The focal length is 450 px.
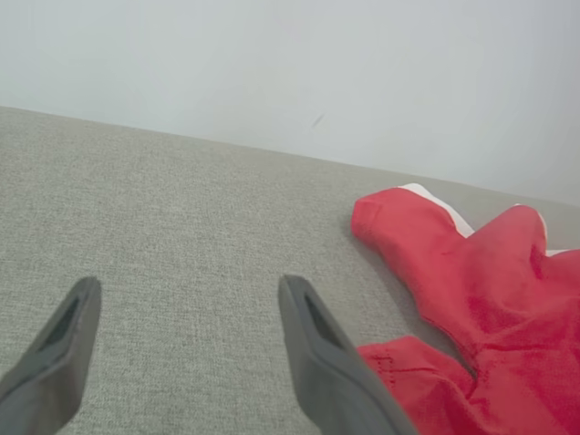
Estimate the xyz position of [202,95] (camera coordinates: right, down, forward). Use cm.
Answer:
(-11.5, -16.1, 59.2)

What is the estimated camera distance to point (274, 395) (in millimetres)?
194

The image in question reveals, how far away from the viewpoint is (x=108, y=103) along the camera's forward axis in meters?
0.559

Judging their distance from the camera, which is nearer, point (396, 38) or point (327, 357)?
point (327, 357)

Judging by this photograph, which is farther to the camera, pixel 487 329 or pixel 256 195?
pixel 256 195

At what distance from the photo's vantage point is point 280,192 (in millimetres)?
366

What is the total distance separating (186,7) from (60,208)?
0.379 m

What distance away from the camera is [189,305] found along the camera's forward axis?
218 mm

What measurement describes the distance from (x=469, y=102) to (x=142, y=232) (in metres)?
0.580

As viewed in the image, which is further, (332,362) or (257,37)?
(257,37)

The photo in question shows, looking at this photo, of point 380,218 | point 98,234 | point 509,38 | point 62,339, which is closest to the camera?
point 62,339

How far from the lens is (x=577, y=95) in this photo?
0.745 meters

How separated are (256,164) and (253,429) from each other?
0.276m

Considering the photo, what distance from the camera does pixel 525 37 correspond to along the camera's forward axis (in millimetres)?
681

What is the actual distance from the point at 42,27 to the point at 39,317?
0.460 meters

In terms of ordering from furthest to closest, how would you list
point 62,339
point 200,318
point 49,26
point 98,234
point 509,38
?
1. point 509,38
2. point 49,26
3. point 98,234
4. point 200,318
5. point 62,339

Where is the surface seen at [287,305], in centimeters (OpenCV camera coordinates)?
(-0.1, 2.0, 10.3)

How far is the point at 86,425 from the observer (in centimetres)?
15.0

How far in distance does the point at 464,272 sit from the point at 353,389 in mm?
234

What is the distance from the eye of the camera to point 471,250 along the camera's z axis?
1.009ft

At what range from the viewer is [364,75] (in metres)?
0.645

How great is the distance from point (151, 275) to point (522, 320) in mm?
193

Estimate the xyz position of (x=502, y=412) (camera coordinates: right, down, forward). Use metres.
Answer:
(0.092, 0.085, 0.204)
